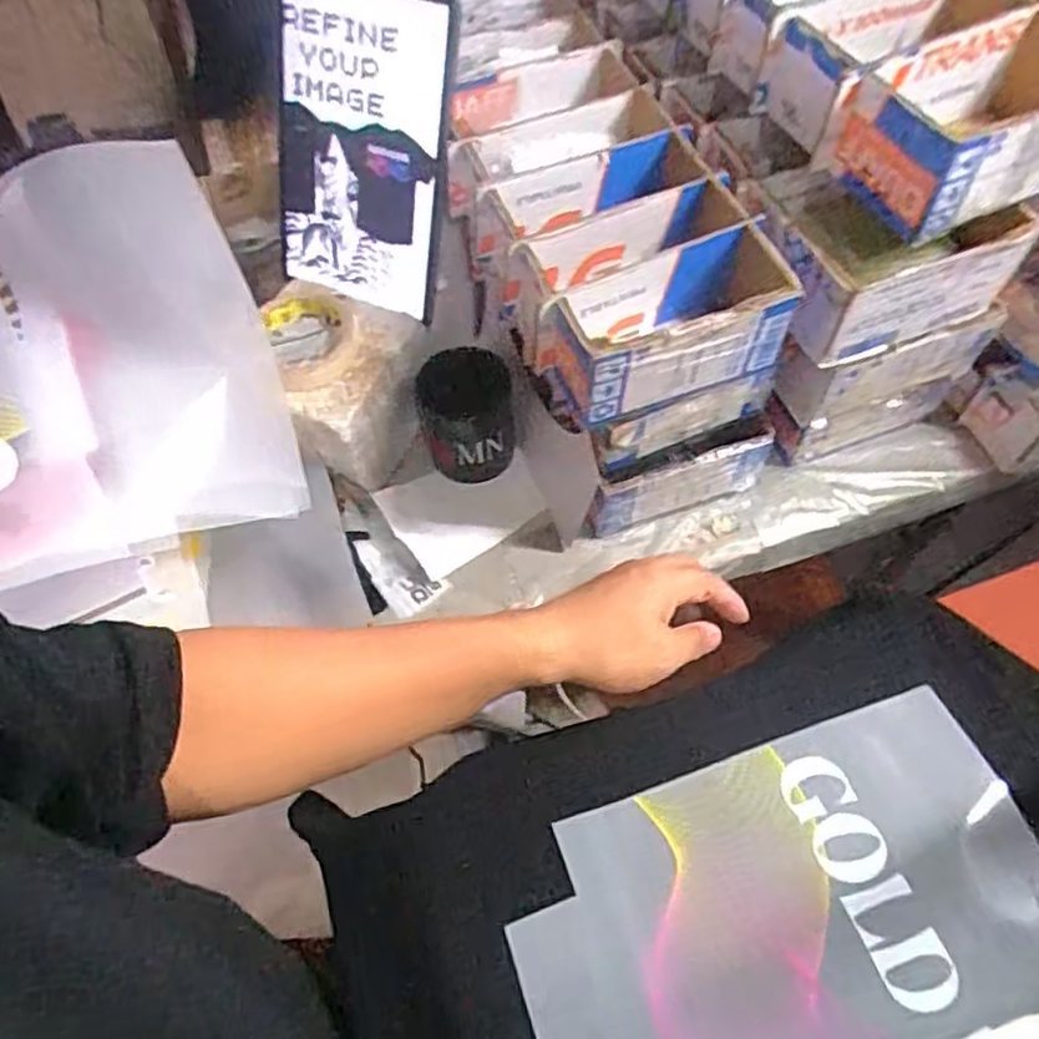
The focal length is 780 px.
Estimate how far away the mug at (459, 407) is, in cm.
70.3
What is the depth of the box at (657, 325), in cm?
54.3
